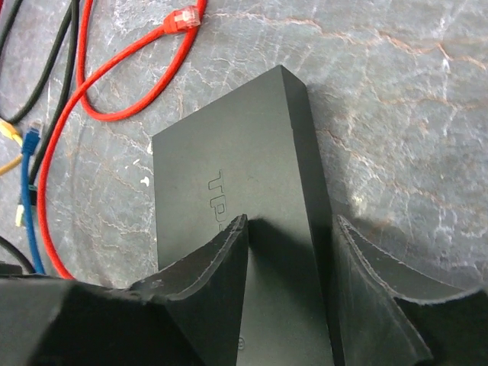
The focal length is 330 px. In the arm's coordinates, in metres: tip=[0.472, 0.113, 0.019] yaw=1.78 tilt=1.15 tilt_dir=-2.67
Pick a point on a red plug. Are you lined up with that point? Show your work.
Red plug: at (183, 19)
Where the gripper would land, going straight down: (290, 222)
Gap right in the image ≈ -0.094 m
Gap up in the image ≈ 0.148 m
Image right, in the arm's axes = (cos(yaw), sin(yaw)) = (cos(1.78), sin(1.78)) = (-0.208, 0.978)
Image up, in the arm's axes = (-sin(yaw), cos(yaw)) = (-0.978, -0.208)
Move = gap right × image right + gap up × image up = -0.094 × (-0.208, 0.978) + 0.148 × (-0.978, -0.208) = (-0.125, -0.123) m
Goal = tip + move = (0.472, 0.113) + (-0.125, -0.123) = (0.347, -0.010) m
Length of the move = √((-0.125)² + (-0.123)²) = 0.175 m
Lined up (within 0.02 m)? 0.175 ≥ 0.02, so no
